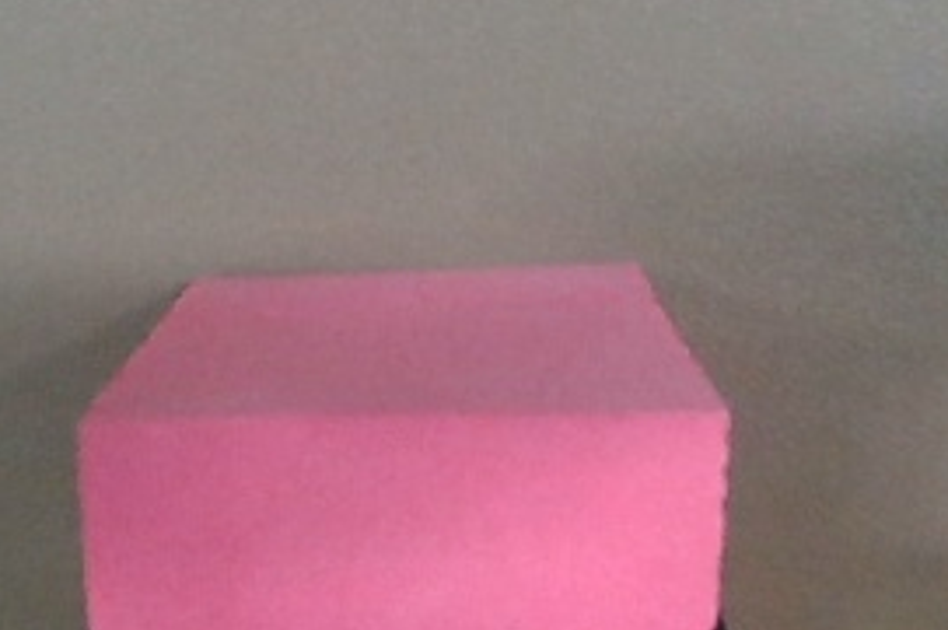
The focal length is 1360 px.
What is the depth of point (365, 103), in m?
0.179
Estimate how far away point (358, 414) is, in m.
0.117
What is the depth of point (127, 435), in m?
0.117
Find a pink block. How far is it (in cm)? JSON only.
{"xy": [404, 519], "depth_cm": 11.9}
